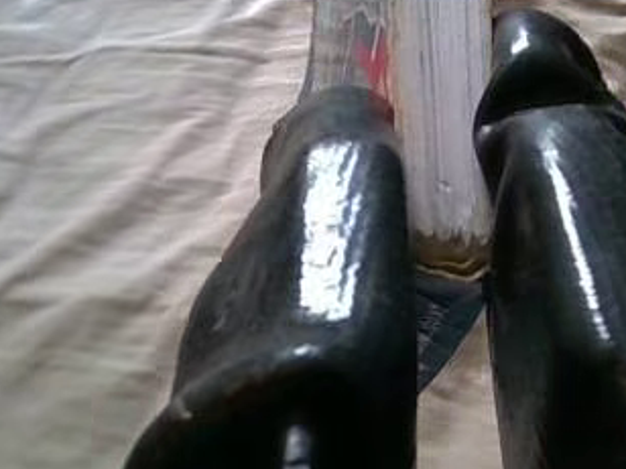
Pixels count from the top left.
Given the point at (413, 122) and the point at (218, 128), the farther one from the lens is the point at (218, 128).
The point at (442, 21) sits 7.9 cm from the camera.
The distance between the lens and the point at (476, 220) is 7.6 cm.
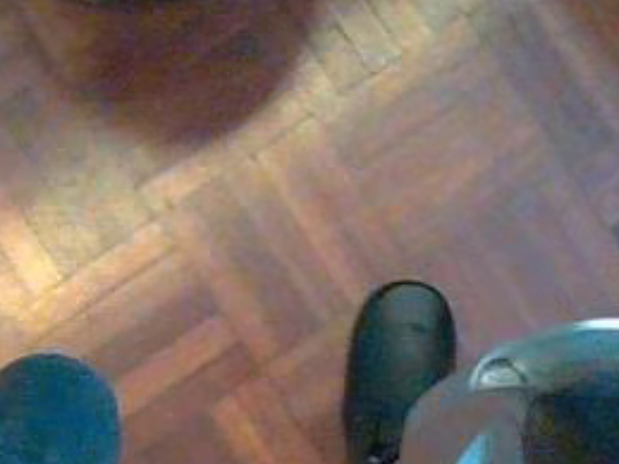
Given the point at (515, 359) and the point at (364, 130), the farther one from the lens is the point at (364, 130).
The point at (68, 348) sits 64.2 cm from the camera.
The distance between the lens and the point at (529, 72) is 67.8 cm.
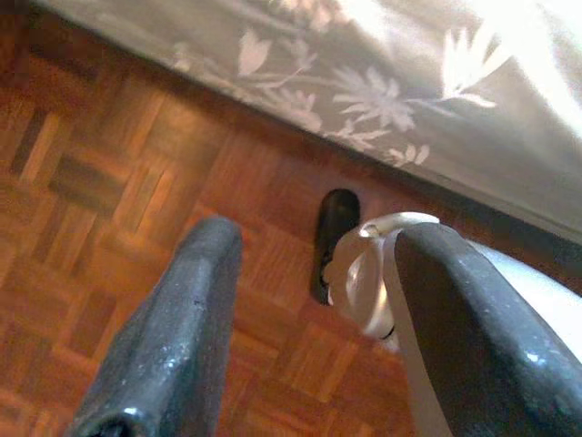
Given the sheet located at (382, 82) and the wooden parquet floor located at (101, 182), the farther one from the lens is the wooden parquet floor.
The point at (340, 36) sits 23.2 cm from the camera.
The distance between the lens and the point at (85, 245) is 67.9 cm.
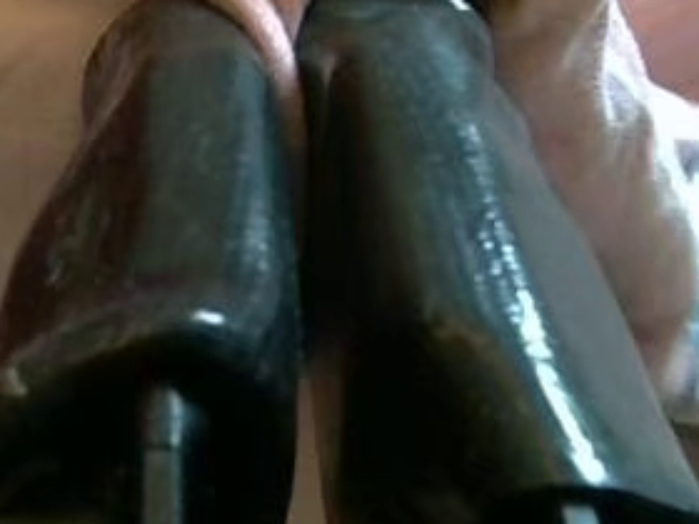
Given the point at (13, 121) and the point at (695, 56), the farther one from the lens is the point at (695, 56).
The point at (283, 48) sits 7.1 cm from the camera.
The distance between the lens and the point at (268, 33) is 7.1 cm.
